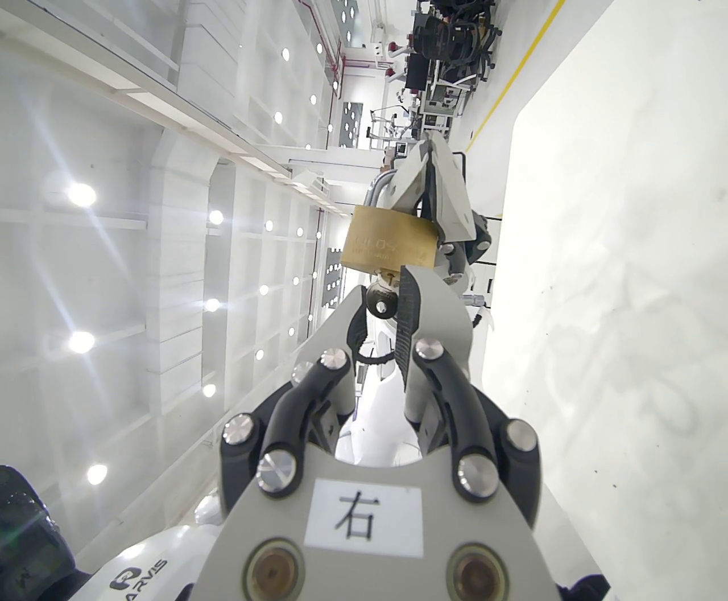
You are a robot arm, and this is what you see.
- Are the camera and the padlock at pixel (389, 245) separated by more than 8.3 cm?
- yes
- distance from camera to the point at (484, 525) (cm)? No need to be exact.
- about 6 cm
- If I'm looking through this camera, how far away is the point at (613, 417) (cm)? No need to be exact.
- about 26 cm
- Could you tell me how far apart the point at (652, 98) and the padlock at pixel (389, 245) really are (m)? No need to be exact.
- about 0.30 m
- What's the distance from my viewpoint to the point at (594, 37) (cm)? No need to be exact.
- about 31 cm
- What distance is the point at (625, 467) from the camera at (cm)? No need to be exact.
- about 23 cm
